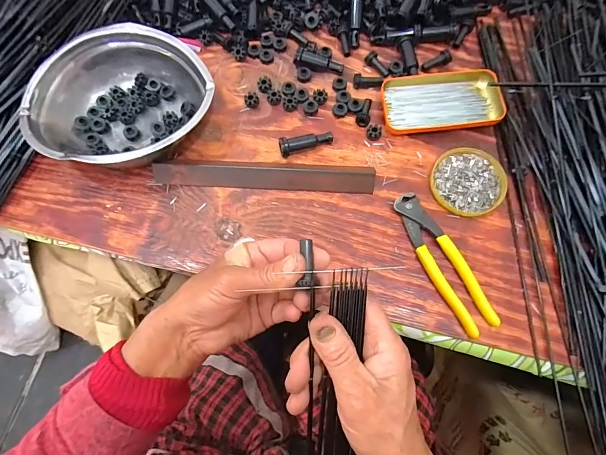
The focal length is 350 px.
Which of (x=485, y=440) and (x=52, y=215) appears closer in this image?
(x=52, y=215)

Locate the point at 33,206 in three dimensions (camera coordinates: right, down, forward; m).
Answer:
(-0.335, -0.026, 0.439)

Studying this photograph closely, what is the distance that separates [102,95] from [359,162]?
13.82 inches

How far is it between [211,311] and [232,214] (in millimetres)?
177

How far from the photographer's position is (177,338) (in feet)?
0.902

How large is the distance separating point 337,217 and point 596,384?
0.308m

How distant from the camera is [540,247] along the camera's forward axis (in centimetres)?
39.9

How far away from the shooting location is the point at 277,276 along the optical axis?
0.262m

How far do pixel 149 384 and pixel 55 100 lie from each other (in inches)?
14.86

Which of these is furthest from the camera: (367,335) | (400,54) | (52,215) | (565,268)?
(400,54)

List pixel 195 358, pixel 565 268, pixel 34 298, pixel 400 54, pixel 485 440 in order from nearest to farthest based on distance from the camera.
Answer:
pixel 195 358 → pixel 565 268 → pixel 400 54 → pixel 485 440 → pixel 34 298

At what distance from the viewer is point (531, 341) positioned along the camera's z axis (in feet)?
1.212

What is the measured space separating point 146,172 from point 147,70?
0.495 feet

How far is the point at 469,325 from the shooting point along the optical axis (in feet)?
1.200

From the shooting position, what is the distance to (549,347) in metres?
0.366

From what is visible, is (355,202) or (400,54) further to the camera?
(400,54)

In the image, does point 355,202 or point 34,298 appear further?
point 34,298

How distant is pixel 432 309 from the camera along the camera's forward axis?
38.3 centimetres

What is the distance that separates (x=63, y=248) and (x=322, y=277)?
30.33 inches

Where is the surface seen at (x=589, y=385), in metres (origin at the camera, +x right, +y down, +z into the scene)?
(0.286, 0.158, 0.355)

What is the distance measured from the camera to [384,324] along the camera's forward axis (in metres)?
0.258

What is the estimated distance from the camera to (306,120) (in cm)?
46.2

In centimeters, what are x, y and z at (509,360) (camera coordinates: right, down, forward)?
(22.7, 14.6, 39.1)
